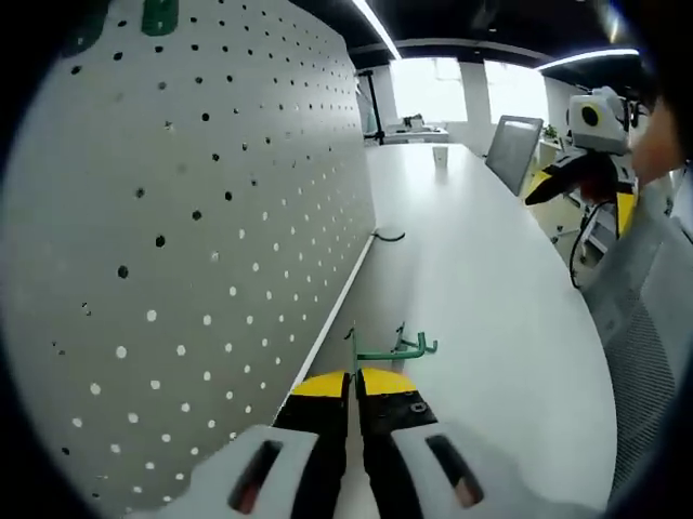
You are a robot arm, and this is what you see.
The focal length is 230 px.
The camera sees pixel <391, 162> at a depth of 100.5 cm.
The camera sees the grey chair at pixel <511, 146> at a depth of 71.3 cm.
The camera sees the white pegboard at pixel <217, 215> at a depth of 11.3 cm.
